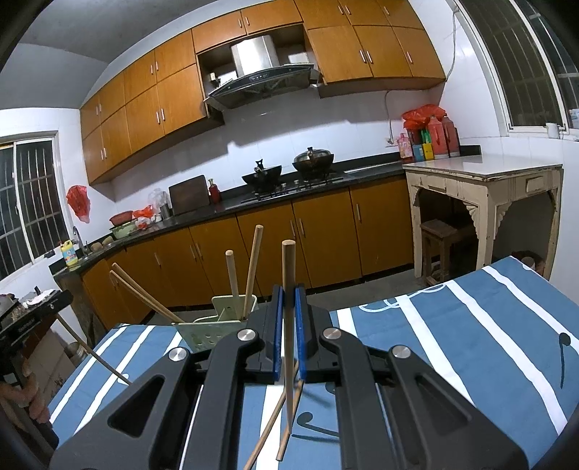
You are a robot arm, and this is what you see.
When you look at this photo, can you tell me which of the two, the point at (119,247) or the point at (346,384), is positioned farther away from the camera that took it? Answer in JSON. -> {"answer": "point at (119,247)"}
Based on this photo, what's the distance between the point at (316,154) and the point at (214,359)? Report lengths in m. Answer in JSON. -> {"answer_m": 1.57}
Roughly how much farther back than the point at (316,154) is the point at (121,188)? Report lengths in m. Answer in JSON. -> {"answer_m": 0.53}
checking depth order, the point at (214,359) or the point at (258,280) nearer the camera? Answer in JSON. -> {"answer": "point at (214,359)"}
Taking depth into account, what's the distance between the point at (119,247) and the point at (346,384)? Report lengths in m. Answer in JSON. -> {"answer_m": 2.10}
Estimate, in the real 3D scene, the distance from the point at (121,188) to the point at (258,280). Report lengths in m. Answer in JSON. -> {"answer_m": 1.99}
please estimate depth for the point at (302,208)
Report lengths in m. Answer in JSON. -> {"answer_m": 1.41}
